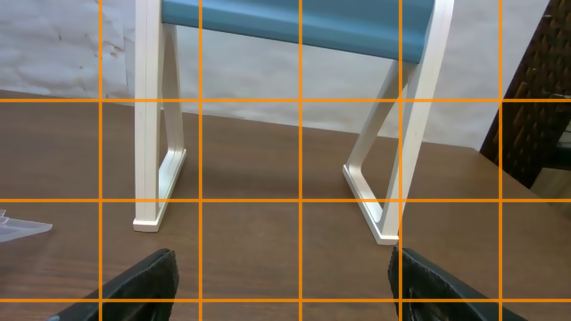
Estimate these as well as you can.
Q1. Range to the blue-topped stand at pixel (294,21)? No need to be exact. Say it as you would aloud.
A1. Twenty-eight centimetres.

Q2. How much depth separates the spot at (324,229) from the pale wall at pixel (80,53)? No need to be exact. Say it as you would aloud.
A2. Seventeen centimetres.

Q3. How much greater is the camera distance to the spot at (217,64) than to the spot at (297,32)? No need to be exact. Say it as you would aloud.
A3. Twenty-nine centimetres.

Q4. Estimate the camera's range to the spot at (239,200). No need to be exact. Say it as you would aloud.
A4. Forty centimetres.

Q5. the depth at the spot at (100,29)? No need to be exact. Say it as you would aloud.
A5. Fifty-three centimetres.

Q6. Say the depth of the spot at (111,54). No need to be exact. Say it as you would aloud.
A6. Fifty-five centimetres.

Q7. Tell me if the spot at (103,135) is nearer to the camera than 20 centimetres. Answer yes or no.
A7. No.

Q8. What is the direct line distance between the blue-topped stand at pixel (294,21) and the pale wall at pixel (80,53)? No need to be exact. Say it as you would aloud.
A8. Forty-eight centimetres.

